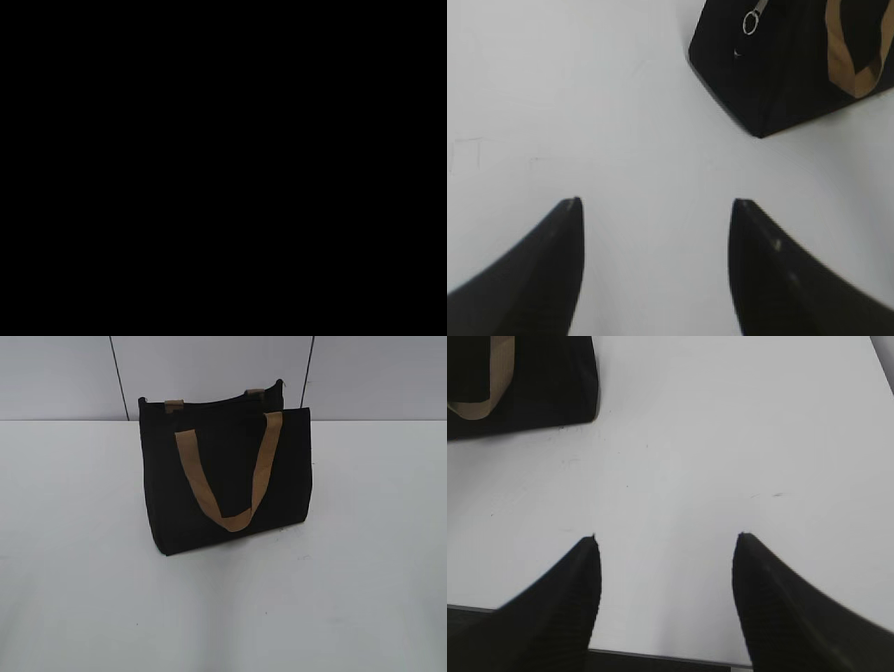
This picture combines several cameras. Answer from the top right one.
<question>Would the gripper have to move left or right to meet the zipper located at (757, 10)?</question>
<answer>right</answer>
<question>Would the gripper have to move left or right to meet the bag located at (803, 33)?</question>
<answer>right</answer>
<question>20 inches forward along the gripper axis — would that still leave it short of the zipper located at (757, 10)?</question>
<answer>no</answer>
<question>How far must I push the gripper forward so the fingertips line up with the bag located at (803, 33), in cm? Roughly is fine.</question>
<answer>26 centimeters</answer>
